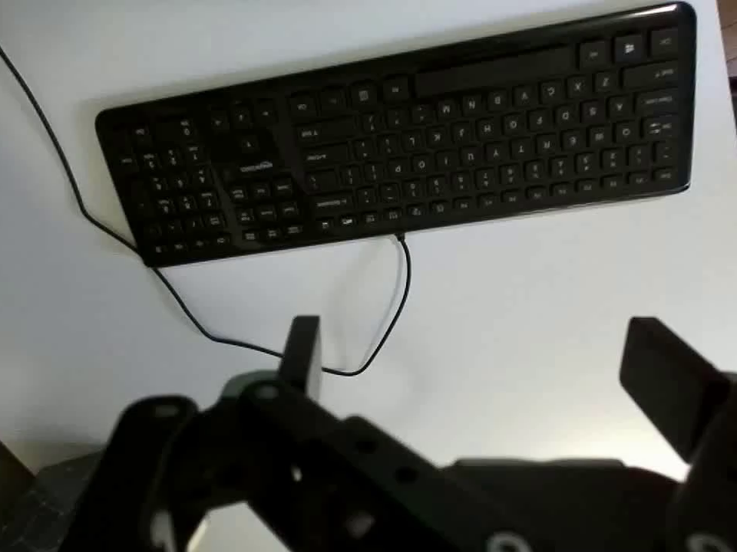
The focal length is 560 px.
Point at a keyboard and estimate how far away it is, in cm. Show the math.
Position in the image: (517, 123)
Endpoints: (119, 198), (693, 94)
Span in the image = √((693 − 119)² + (198 − 94)²) = 583 px
Actual span ≈ 45.0 cm
Distance from the camera = focal length × actual span ÷ span in the image = 560 × 45.0 ÷ 583 = 43.2 cm
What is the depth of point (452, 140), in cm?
42.8
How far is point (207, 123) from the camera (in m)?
0.441
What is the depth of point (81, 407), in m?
0.619
